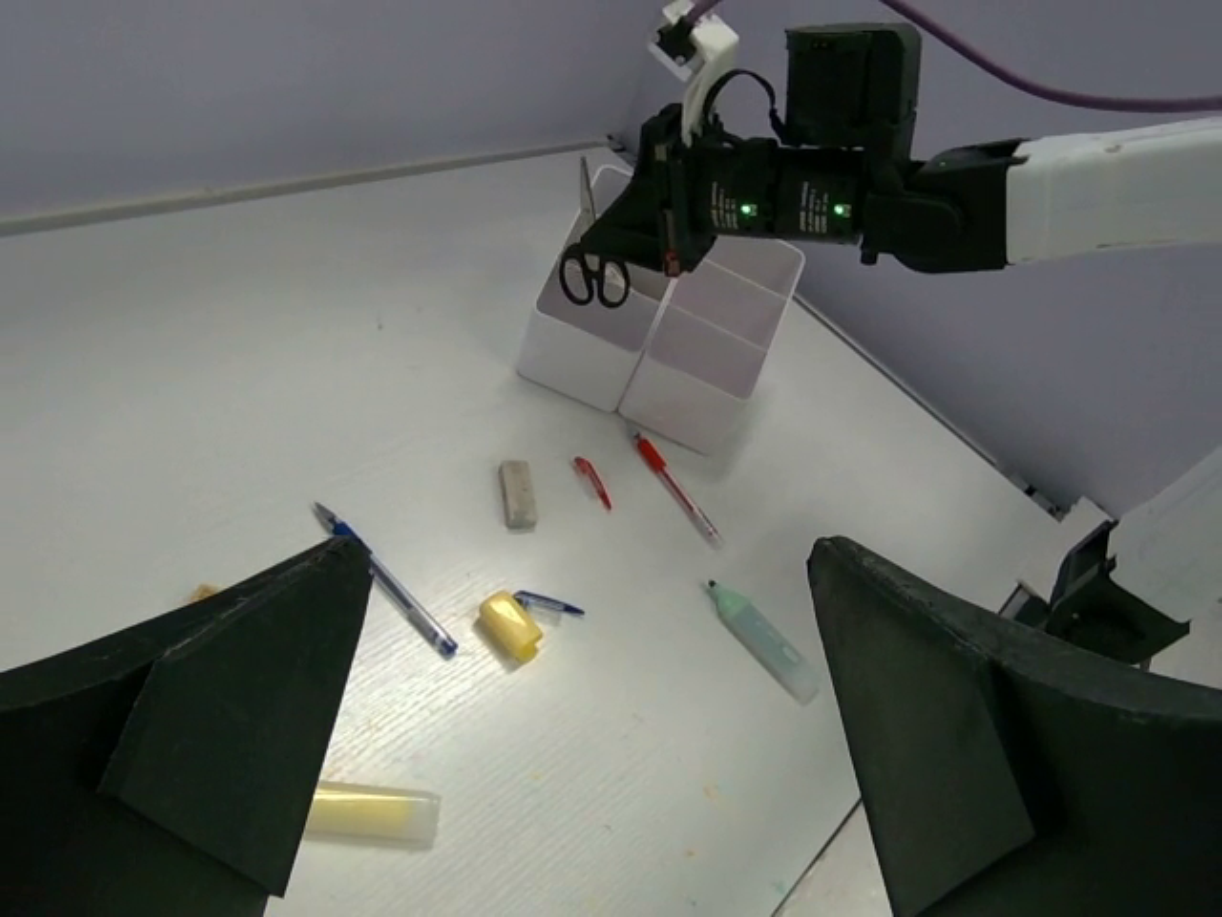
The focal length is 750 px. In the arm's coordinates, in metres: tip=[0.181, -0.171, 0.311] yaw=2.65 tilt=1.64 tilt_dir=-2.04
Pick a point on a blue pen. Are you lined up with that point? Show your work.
Blue pen: at (430, 629)
Spot straight below the gripper: (420, 909)
Gap right in the image ≈ -0.020 m
Gap up in the image ≈ 0.149 m
Image right, in the arm's axes = (cos(yaw), sin(yaw)) = (cos(2.65), sin(2.65)) = (-0.882, 0.472)
Image up, in the arm's axes = (-sin(yaw), cos(yaw)) = (-0.472, -0.882)
Move = gap right × image right + gap up × image up = -0.020 × (-0.882, 0.472) + 0.149 × (-0.472, -0.882) = (-0.053, -0.141) m
New position = tip + move = (0.181, -0.171) + (-0.053, -0.141) = (0.128, -0.312) m
Distance to move = √((-0.053)² + (-0.141)²) = 0.151 m
Lined up (within 0.02 m)? 0.151 ≥ 0.02, so no
